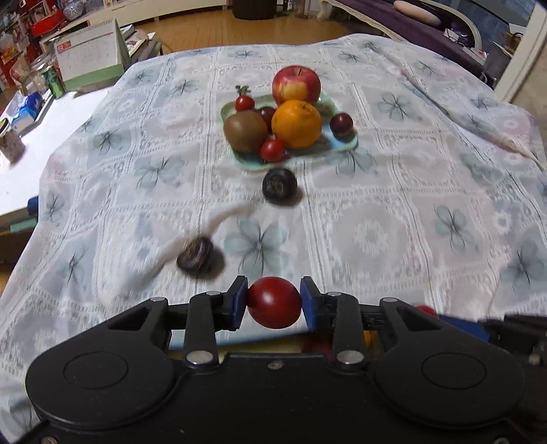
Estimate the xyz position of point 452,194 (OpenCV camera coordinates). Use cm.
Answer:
(27.0, -4.4, 32.1)

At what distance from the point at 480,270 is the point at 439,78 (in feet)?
1.718

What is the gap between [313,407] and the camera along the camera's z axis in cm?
4.4

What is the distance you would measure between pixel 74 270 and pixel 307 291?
31.6 cm

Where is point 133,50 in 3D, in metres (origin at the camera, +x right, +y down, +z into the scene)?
(-0.522, -0.635, 0.664)

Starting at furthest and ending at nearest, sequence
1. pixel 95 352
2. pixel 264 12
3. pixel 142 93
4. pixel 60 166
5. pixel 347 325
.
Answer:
pixel 264 12 > pixel 142 93 > pixel 60 166 > pixel 347 325 > pixel 95 352

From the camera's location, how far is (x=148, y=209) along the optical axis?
286 millimetres

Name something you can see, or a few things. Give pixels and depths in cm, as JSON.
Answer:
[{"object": "kiwi", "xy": [244, 130], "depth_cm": 31.8}, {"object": "apple", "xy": [296, 84], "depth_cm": 32.9}, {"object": "red fruit", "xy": [273, 301], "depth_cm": 13.3}, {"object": "dark plum", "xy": [341, 124], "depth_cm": 35.3}, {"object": "dark round fruit", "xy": [279, 186], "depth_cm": 30.0}, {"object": "flowered cloth", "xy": [392, 222], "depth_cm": 29.8}]

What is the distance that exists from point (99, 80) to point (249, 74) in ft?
1.896

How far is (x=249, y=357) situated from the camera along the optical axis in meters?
0.061

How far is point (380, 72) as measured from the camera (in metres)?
0.483

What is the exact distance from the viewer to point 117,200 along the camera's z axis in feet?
0.956

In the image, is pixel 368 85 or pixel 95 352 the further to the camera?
pixel 368 85

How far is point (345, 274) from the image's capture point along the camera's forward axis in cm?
26.6

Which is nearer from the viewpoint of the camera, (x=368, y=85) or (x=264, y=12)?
(x=368, y=85)

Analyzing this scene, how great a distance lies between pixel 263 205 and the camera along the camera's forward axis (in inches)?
12.27

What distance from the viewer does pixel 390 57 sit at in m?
0.549

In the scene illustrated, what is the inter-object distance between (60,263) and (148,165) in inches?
7.88
